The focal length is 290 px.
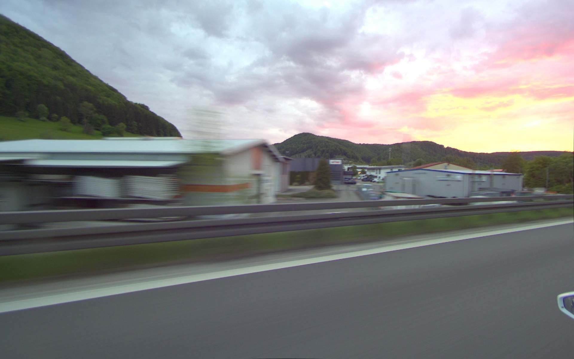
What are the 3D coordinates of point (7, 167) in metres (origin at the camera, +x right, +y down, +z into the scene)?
(-21.59, -1.05, 22.59)

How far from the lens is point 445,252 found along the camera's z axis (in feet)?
20.7

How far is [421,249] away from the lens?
6.52 metres

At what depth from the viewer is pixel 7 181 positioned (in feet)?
73.8

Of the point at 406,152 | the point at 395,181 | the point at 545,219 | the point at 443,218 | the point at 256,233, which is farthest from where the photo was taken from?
the point at 395,181

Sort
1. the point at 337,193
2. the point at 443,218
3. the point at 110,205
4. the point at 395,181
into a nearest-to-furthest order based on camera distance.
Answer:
the point at 443,218
the point at 110,205
the point at 395,181
the point at 337,193

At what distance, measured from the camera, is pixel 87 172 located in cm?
2314

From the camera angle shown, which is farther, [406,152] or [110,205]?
[110,205]

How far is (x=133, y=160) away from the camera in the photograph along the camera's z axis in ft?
79.3

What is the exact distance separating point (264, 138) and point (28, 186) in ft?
72.9

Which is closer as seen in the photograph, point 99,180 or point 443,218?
point 443,218

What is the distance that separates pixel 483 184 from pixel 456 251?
4998cm

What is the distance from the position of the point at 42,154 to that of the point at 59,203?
4.38 metres

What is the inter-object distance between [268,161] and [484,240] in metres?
34.4

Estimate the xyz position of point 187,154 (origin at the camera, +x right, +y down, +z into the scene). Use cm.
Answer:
(-808, -208, 2334)

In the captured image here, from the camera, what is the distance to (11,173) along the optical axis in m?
22.6

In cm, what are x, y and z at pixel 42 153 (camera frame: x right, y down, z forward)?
(-2131, -238, 2542)

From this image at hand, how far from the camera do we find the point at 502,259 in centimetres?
585

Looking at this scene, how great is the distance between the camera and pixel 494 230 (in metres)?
9.14

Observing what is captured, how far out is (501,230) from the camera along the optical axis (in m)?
9.11

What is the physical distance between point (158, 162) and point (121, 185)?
3.09 meters

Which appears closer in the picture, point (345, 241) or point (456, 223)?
point (345, 241)

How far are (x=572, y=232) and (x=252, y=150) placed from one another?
27774mm
